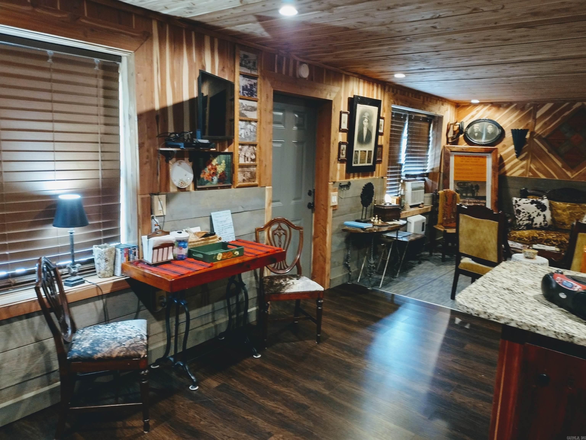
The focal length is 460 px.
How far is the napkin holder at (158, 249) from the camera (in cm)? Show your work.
Opposite edges: (141, 244), (174, 244)
True size ≈ 21.5 cm
Size in pixels = 174 − 141 = 33 px
Depth = focal length × true size ÷ size in pixels = 460 × 21.5 ÷ 33 = 299.7 cm
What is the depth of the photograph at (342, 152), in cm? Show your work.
Opposite edges: (343, 141), (342, 161)
True size ≈ 21.1 cm
Size in pixels = √((343 − 342)² + (161 − 141)²) = 20 px
Depth = focal length × true size ÷ size in pixels = 460 × 21.1 ÷ 20 = 485.3 cm
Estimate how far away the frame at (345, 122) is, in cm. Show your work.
Opposite edges: (344, 111), (343, 131)
True size ≈ 21.6 cm
Size in pixels = √((344 − 343)² + (131 − 111)²) = 20 px
Depth = focal length × true size ÷ size in pixels = 460 × 21.6 ÷ 20 = 496.8 cm
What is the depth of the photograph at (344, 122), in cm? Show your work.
Opposite edges: (344, 111), (343, 131)
True size ≈ 21.7 cm
Size in pixels = √((344 − 343)² + (131 − 111)²) = 20 px
Depth = focal length × true size ÷ size in pixels = 460 × 21.7 ÷ 20 = 499.1 cm
